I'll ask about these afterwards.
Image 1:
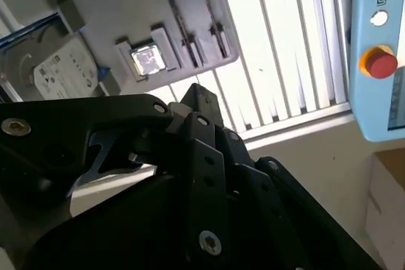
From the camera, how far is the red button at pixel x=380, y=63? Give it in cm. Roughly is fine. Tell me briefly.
The red button at pixel x=380, y=63 sits about 31 cm away.
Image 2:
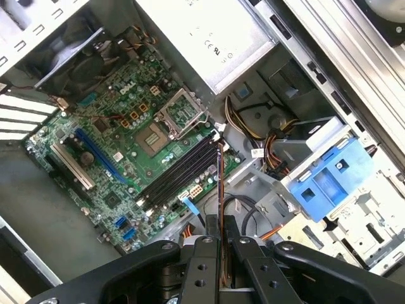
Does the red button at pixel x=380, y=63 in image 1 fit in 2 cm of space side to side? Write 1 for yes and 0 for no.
0
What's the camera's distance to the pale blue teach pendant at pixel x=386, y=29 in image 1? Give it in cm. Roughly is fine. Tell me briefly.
About 31 cm from the camera.
